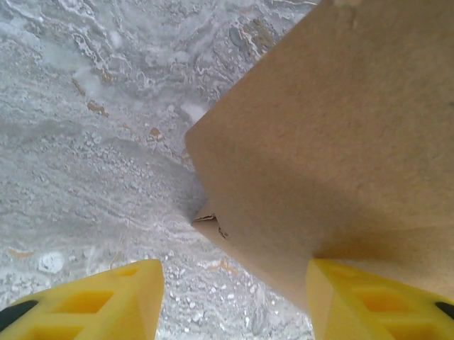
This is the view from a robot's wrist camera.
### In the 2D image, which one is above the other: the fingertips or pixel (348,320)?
The fingertips

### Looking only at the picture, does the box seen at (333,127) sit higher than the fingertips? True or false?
True

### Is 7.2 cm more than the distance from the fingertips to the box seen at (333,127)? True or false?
True

